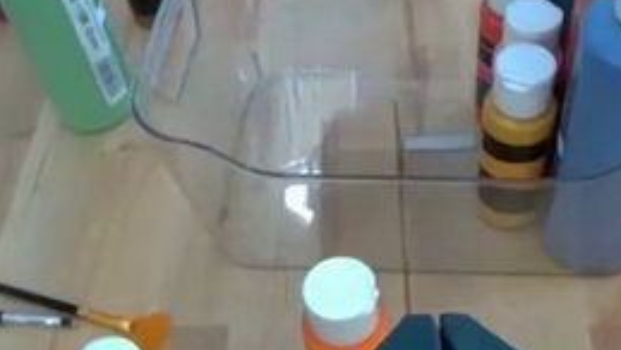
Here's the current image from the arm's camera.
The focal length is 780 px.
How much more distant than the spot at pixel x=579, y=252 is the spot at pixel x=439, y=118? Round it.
by 10 cm
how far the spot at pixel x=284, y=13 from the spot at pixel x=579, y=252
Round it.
Roughly 27 cm in a straight line.
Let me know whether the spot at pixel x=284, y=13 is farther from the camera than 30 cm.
Yes
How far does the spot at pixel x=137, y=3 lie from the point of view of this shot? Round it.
About 54 cm from the camera.
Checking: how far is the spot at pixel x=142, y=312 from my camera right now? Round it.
Somewhere near 40 cm.
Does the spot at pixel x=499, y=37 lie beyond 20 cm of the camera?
Yes
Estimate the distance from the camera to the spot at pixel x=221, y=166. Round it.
35 cm, roughly.
